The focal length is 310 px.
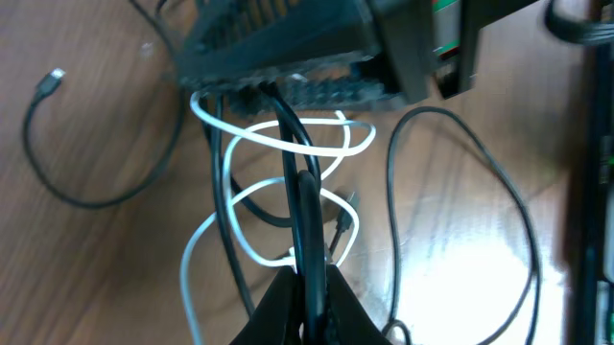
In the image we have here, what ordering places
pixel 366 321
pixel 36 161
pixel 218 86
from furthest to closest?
pixel 36 161
pixel 218 86
pixel 366 321

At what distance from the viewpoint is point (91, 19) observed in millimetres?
312

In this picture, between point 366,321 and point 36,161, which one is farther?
point 36,161

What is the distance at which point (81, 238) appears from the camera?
268mm

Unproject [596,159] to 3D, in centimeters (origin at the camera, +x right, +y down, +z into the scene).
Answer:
(25.5, -1.2, 27.4)

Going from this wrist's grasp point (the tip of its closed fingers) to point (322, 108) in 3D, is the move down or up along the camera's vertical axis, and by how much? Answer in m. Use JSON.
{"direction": "up", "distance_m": 0.060}

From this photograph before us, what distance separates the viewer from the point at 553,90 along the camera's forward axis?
0.297 meters

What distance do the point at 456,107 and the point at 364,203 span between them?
5.03 inches

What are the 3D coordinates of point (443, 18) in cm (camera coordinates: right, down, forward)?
(3.5, -4.1, 8.1)

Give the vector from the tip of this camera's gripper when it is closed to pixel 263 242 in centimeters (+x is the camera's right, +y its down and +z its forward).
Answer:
(-3.9, 2.7, 17.2)

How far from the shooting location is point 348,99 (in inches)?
4.72

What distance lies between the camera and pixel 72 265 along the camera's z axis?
26.3cm

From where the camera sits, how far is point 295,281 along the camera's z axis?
0.082 metres

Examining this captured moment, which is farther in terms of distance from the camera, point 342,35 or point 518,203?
point 518,203

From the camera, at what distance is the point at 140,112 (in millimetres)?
291

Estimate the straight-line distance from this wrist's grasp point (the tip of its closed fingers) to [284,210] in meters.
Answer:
0.178

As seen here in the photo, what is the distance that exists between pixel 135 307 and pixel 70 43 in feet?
0.862

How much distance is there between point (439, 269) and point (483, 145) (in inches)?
4.75

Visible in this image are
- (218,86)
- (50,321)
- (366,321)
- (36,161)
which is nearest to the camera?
(366,321)

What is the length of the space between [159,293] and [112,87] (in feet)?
0.648

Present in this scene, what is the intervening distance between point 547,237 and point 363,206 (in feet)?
0.534

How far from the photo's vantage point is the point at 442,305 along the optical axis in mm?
258

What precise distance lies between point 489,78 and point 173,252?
0.334m

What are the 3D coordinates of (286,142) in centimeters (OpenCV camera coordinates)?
(-0.9, -1.1, 11.4)

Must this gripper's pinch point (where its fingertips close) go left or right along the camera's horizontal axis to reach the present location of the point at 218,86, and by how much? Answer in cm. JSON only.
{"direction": "left", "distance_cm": 3.1}

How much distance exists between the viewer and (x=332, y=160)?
11.10 inches

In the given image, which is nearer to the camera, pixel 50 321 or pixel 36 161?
pixel 50 321
